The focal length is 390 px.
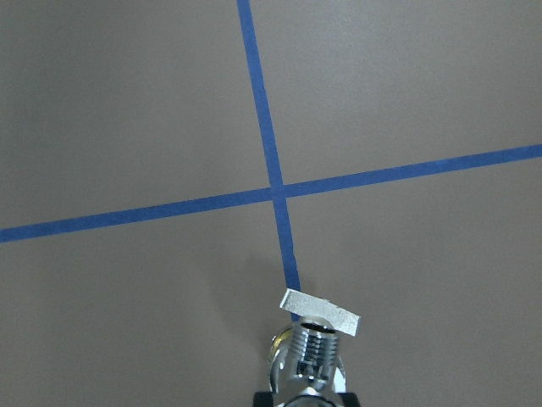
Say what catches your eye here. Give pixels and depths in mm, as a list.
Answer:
- short shiny chrome pipe (313, 356): 176 mm

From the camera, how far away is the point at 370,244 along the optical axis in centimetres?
28.9

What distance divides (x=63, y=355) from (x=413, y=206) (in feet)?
0.91

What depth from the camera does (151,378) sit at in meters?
0.28

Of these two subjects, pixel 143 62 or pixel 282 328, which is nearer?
pixel 282 328

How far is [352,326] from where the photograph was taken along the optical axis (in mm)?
234

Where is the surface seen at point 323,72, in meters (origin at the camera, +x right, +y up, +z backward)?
(0.041, 0.102, -0.307)

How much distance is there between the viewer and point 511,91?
0.30 meters

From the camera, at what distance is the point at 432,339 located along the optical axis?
0.920 feet

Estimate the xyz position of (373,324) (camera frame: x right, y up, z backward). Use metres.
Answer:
(0.073, -0.088, -0.282)

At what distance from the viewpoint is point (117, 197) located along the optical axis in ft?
0.96

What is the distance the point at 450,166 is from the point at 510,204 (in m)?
0.05

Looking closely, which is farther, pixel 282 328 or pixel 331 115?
pixel 331 115

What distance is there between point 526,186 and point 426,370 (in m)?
0.16

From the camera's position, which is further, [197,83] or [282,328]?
[197,83]

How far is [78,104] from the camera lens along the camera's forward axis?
303 mm

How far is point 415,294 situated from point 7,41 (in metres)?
0.37

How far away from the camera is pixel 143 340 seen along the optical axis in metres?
0.28
